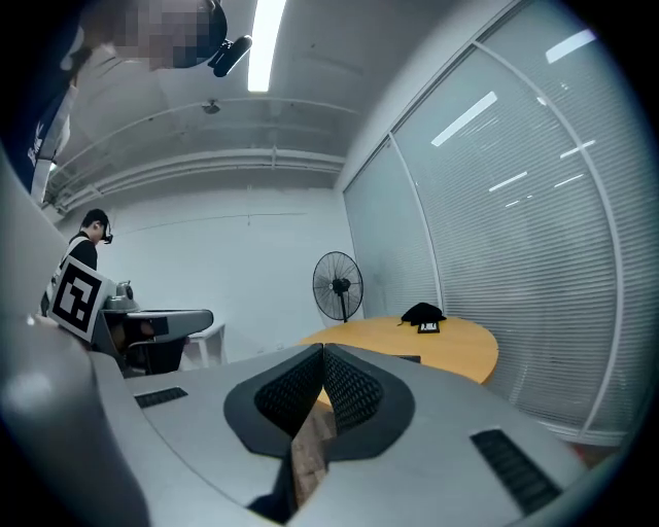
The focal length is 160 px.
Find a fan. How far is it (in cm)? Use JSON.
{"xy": [337, 277], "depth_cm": 173.7}
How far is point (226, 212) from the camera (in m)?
1.81
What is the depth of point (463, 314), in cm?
79.9
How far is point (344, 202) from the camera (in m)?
2.17
